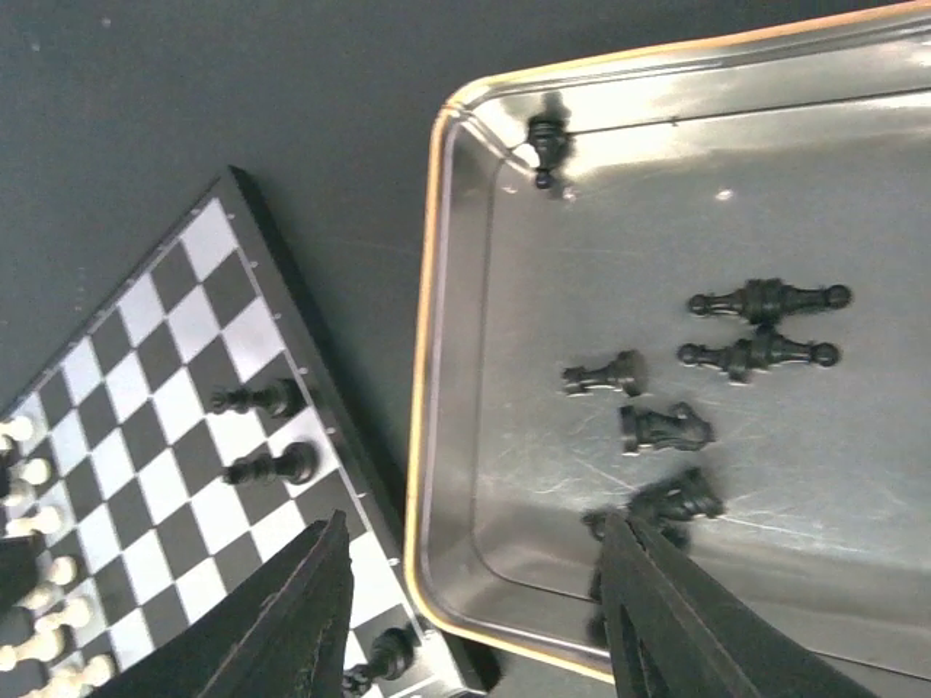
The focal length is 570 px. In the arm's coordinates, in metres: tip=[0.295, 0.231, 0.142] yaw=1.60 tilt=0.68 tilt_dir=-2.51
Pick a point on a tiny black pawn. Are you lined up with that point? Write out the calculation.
Tiny black pawn: pixel (680, 429)
Going straight down, the gripper lands at: (620, 467)
Gap right in the image ~ 0.022 m
Gap up in the image ~ 0.014 m
Image right, in the arm's axes = (cos(yaw), sin(yaw)) = (cos(1.60), sin(1.60)) = (-0.029, 1.000)
Image up, in the arm's axes = (-sin(yaw), cos(yaw)) = (-1.000, -0.029)
Move = gap right * image right + gap up * image up = 0.022 * (-0.029, 1.000) + 0.014 * (-1.000, -0.029) = (-0.015, 0.022) m
Target = tip + move = (0.295, 0.231) + (-0.015, 0.022) = (0.280, 0.253) m
Distance to move = sqrt((-0.015)**2 + 0.022**2) = 0.027 m
Lined up (within 0.02 m)? 0.027 >= 0.02, so no
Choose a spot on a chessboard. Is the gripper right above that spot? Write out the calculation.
Chessboard: pixel (163, 538)
Going straight down, the gripper lands at: (620, 467)
Gap right in the image ~ -0.238 m
Gap up in the image ~ -0.048 m
Image right, in the arm's axes = (cos(yaw), sin(yaw)) = (cos(1.60), sin(1.60)) = (-0.029, 1.000)
Image up, in the arm's axes = (-sin(yaw), cos(yaw)) = (-1.000, -0.029)
Move = gap right * image right + gap up * image up = -0.238 * (-0.029, 1.000) + (-0.048) * (-1.000, -0.029) = (0.055, -0.237) m
Target = tip + move = (0.295, 0.231) + (0.055, -0.237) = (0.350, -0.006) m
Distance to move = sqrt(0.055**2 + (-0.237)**2) = 0.243 m
Lined up (within 0.02 m)? 0.243 >= 0.02, so no
